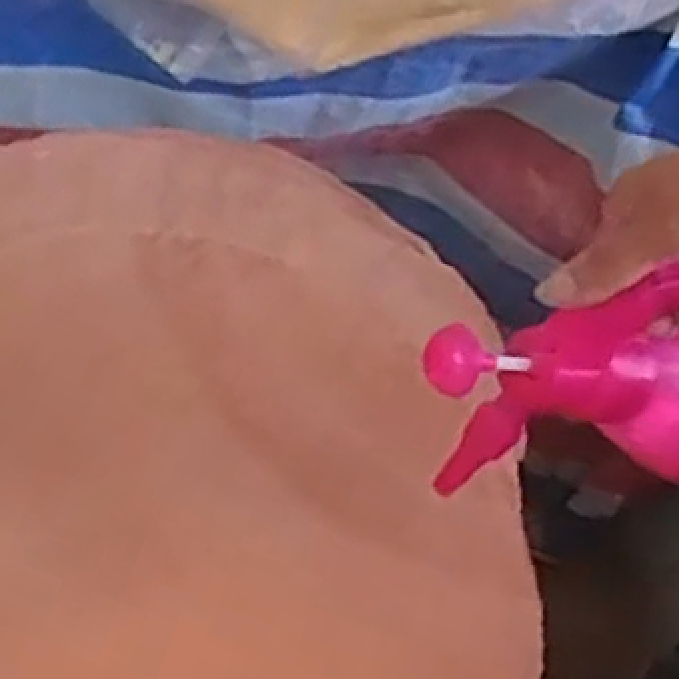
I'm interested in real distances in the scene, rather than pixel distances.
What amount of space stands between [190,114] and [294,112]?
0.276ft

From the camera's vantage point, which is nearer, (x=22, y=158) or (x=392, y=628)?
(x=392, y=628)

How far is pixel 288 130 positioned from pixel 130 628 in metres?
0.450

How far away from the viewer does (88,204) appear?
84.7 centimetres

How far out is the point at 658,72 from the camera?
86.1 centimetres

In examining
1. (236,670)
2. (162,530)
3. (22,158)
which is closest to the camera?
(236,670)

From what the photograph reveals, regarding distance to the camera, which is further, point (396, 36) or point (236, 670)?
point (396, 36)

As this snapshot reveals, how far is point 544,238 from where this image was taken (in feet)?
3.325

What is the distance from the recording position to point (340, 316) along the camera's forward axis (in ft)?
2.680

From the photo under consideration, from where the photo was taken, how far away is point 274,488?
758 millimetres

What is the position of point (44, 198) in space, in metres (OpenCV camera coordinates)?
(-0.220, -0.105, 0.844)

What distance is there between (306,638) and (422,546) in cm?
9.9

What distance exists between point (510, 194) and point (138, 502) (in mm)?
464

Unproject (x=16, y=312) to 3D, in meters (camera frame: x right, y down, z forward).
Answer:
(-0.231, -0.019, 0.808)

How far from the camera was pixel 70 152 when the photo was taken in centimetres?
86.5

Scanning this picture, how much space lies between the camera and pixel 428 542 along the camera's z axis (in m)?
0.733

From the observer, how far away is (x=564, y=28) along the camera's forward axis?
84.1 cm

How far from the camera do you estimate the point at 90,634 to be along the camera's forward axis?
26.25 inches

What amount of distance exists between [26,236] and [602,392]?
46.7 cm

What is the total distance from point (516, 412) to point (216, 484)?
0.266m

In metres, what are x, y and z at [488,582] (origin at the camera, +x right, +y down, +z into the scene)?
(0.090, 0.150, 0.714)

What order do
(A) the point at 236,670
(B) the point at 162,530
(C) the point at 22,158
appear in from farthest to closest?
(C) the point at 22,158, (B) the point at 162,530, (A) the point at 236,670
